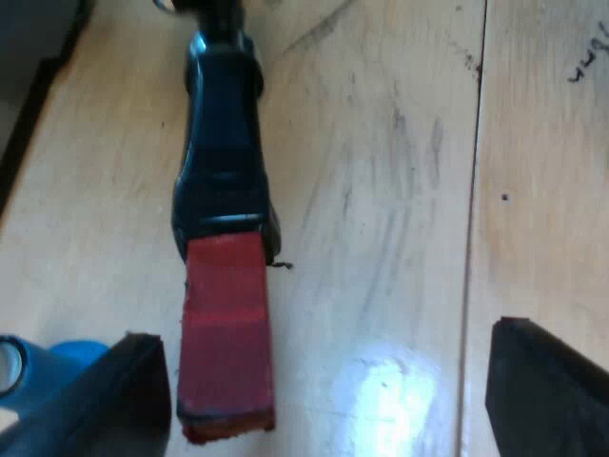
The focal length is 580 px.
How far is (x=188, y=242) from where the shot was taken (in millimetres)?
147

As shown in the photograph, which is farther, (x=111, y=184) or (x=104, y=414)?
(x=111, y=184)

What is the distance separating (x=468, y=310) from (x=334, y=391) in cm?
7.4

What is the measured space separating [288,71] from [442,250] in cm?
14.2

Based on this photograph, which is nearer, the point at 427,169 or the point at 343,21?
the point at 427,169

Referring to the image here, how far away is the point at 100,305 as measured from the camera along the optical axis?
29.2 cm

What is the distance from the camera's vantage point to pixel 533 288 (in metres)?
0.277

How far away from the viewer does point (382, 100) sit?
0.328 meters

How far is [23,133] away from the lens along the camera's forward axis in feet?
1.075

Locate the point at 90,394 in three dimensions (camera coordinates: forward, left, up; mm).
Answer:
(91, 35, -24)

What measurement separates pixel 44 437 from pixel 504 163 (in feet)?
0.895

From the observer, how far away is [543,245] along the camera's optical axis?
285 mm

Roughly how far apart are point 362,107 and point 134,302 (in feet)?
0.534

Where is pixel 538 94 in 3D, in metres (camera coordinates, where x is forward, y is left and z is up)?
(0.320, -0.125, 0.082)

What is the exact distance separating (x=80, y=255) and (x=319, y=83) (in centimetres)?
16.3

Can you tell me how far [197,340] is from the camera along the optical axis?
12.8cm

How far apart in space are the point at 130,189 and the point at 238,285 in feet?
0.663

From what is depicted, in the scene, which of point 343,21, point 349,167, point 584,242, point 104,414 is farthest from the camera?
point 343,21

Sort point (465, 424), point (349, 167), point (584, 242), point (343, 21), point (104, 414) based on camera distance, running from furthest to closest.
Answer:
point (343, 21)
point (349, 167)
point (584, 242)
point (465, 424)
point (104, 414)

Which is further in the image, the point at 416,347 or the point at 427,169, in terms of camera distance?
the point at 427,169

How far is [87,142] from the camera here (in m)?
0.333

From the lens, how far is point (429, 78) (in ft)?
1.087

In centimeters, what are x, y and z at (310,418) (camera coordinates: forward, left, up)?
(26.1, 0.1, -7.9)
